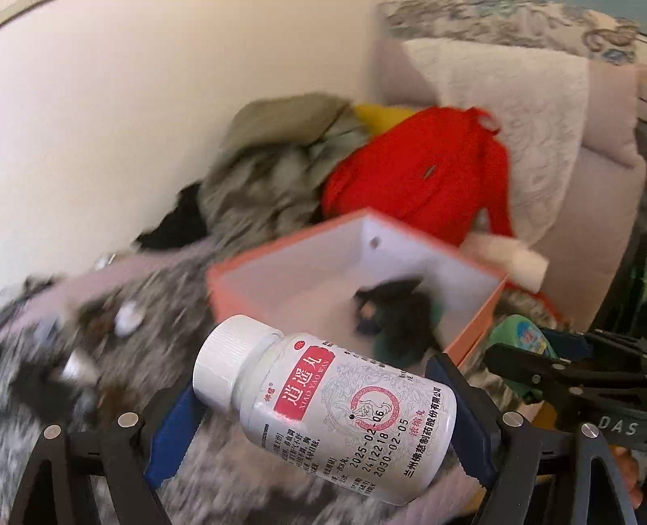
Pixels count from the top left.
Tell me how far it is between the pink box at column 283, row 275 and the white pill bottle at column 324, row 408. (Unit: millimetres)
382 millimetres
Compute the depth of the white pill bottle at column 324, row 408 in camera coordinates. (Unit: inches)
2.8 inches
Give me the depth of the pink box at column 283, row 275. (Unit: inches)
17.6 inches
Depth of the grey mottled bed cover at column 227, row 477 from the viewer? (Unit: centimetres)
23.5 centimetres
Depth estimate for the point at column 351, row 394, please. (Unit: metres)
0.072 metres
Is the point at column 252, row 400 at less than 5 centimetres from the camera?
no
